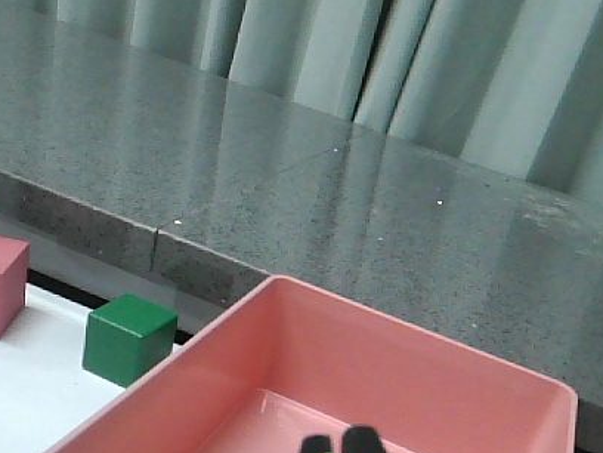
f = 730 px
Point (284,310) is 8 cm above the work surface.
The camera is 34 cm above the work surface.
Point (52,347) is 0 cm above the work surface.
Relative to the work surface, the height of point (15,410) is 0 cm.
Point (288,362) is 4 cm above the work surface.
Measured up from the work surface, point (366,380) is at 5 cm.
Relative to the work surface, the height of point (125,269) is 5 cm.
